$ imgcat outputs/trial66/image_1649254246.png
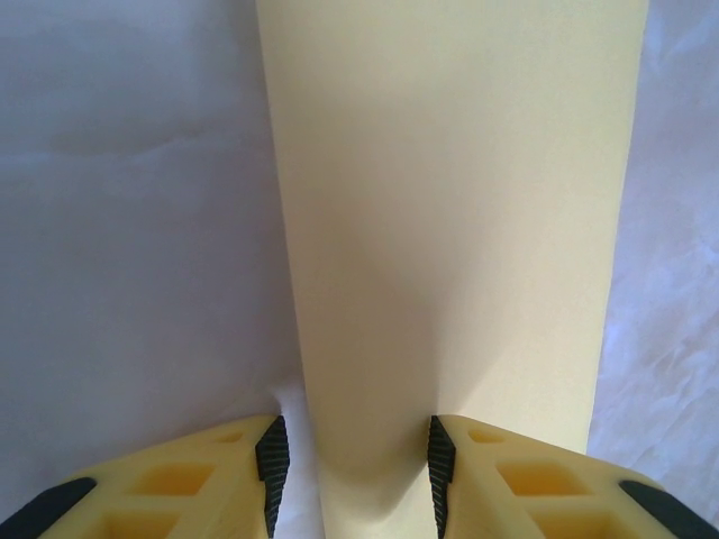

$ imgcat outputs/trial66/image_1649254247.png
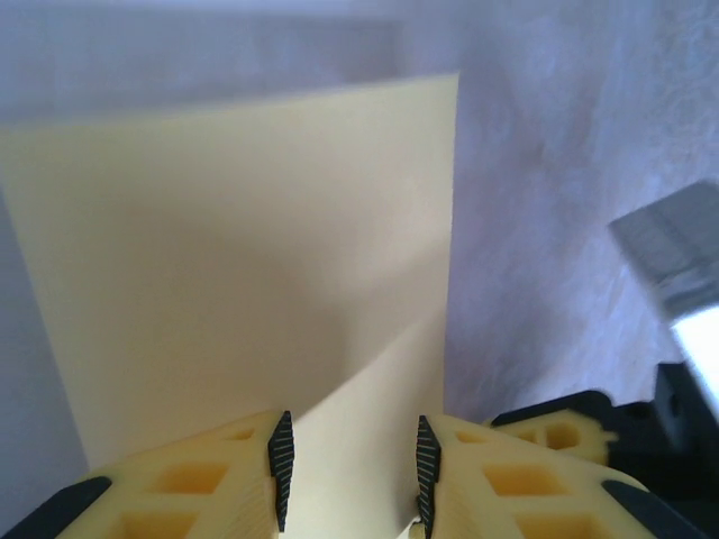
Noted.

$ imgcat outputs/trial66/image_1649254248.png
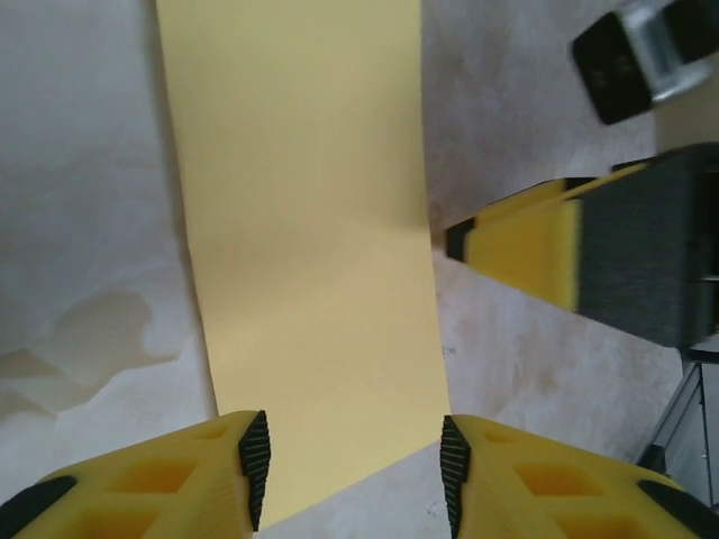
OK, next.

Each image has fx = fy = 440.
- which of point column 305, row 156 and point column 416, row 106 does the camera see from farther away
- point column 416, row 106
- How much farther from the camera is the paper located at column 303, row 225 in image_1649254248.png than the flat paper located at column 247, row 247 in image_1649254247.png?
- 2.9 inches
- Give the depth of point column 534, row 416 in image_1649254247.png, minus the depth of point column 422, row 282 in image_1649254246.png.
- 1.9 inches
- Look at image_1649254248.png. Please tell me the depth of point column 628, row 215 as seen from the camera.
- 5.2 inches
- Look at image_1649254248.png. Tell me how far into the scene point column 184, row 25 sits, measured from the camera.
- 5.6 inches
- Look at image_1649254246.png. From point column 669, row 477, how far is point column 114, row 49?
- 8.9 inches
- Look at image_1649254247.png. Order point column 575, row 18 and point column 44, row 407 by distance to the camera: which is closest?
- point column 44, row 407
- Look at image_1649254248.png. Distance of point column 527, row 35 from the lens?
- 11.4 inches
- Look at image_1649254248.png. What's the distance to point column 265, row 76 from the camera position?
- 6.3 inches
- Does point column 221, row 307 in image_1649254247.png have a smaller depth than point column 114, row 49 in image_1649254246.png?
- no
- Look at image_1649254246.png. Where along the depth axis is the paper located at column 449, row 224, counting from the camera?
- 3.7 inches
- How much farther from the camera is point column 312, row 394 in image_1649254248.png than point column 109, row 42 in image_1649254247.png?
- 3.8 inches
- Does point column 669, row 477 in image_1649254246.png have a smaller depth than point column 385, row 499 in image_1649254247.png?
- no
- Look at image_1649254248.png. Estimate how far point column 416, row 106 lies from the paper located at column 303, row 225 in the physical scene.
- 3.6 inches
